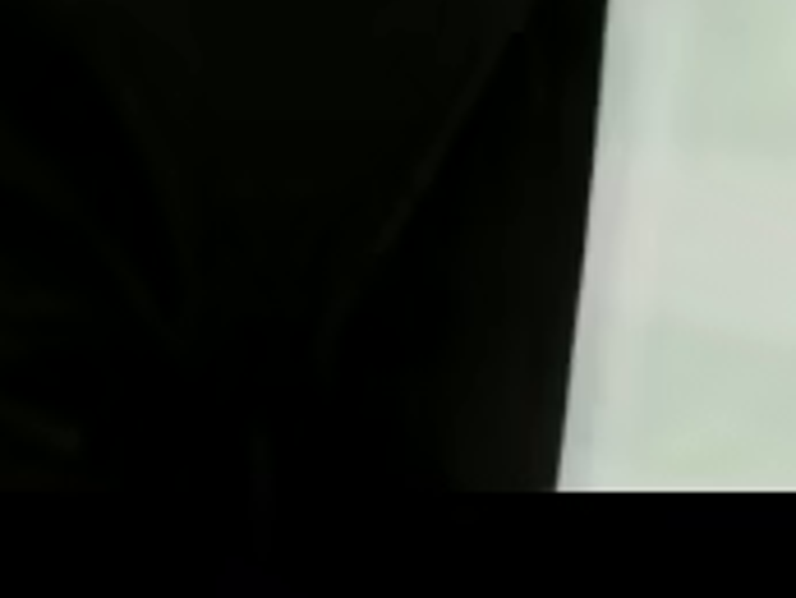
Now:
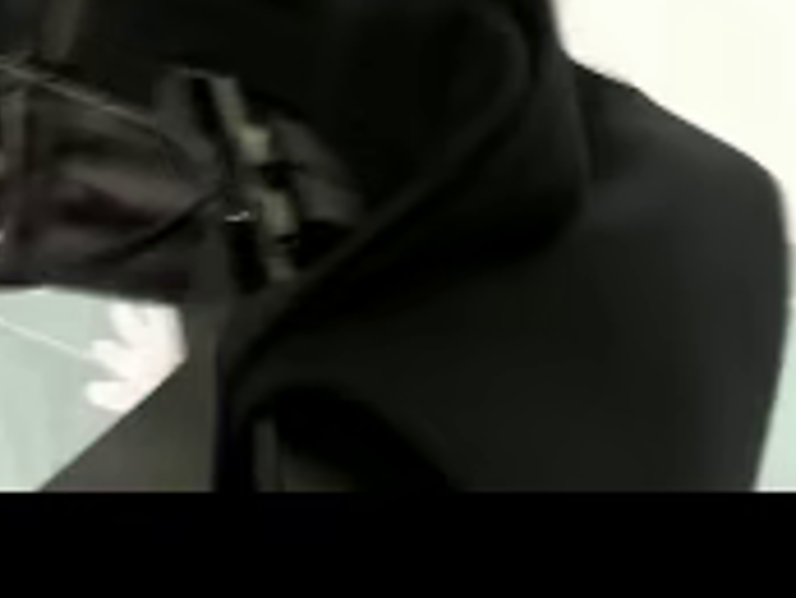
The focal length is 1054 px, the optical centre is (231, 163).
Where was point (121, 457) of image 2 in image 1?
on the gripper
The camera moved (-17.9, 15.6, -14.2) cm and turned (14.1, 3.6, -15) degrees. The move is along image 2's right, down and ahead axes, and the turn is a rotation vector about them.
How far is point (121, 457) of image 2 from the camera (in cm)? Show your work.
Match in image 1: it moves with the camera, so can't triangulate
Estimated depth ≈ 14.0 cm
